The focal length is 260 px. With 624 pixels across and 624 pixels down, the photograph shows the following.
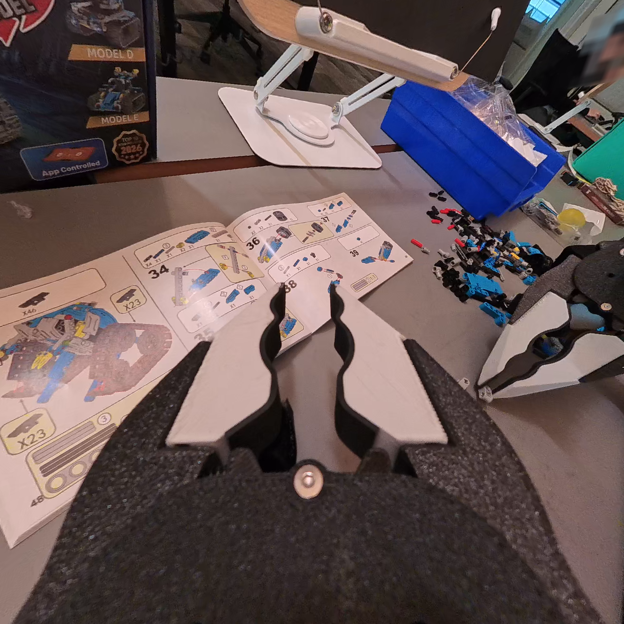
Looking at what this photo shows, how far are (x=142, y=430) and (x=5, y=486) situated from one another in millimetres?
122

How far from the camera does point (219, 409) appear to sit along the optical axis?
2.74 inches

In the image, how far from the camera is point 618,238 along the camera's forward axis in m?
0.755

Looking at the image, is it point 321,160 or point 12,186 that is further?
point 321,160

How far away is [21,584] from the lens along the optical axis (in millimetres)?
108

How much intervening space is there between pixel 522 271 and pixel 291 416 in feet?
1.406

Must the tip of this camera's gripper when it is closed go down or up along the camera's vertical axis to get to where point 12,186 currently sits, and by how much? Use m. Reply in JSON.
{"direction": "up", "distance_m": 0.075}

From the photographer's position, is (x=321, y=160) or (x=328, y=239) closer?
(x=328, y=239)

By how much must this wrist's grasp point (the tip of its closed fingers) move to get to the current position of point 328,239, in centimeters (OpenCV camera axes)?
(1.7, -6.2, 12.5)

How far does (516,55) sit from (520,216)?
258.01 inches

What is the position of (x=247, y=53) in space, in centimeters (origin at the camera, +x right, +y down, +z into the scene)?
(-49.9, -199.0, 201.5)

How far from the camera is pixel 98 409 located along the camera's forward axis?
0.469ft

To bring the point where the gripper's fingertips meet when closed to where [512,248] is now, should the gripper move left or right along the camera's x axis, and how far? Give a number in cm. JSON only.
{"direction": "right", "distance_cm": 33.0}

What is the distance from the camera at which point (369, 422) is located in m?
0.067

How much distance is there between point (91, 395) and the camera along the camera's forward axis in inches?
5.70

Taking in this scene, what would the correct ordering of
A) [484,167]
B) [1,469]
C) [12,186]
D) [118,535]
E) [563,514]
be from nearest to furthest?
[118,535] < [1,469] < [12,186] < [563,514] < [484,167]

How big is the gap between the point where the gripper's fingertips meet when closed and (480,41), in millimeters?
412

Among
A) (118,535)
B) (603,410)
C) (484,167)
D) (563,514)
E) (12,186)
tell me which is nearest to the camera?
(118,535)

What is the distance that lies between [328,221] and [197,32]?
8.780ft

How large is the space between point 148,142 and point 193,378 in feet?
0.845

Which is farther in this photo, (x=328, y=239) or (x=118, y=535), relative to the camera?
(x=328, y=239)

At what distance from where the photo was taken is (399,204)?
387 mm

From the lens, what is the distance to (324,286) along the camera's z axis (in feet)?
0.765

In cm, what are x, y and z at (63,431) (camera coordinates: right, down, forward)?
(-12.7, 6.1, 13.4)

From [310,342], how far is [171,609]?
180mm

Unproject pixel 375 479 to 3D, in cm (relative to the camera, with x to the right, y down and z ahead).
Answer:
(1.2, 3.3, 5.2)

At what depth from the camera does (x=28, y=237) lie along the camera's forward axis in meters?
0.177
